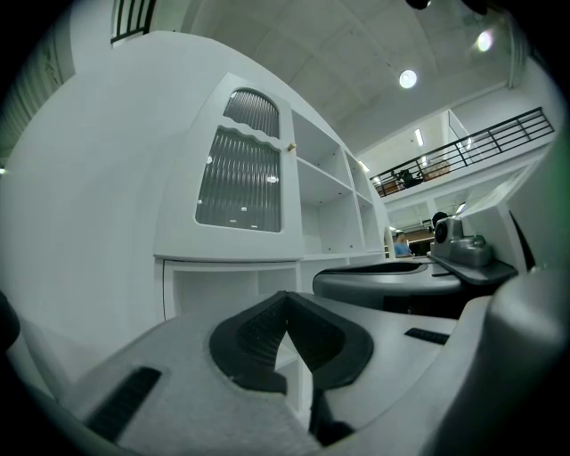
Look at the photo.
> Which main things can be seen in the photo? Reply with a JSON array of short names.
["white cabinet", "ribbed glass", "open shelves", "black gripper fingers", "grey robot parts", "black railing", "ceiling lights"]
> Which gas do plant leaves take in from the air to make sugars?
Carbon dioxide
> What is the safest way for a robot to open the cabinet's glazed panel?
Pull the small knob gently
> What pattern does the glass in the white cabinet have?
Vertical ribs
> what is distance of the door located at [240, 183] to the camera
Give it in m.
0.277 meters.
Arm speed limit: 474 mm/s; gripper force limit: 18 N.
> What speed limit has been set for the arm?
474 mm/s
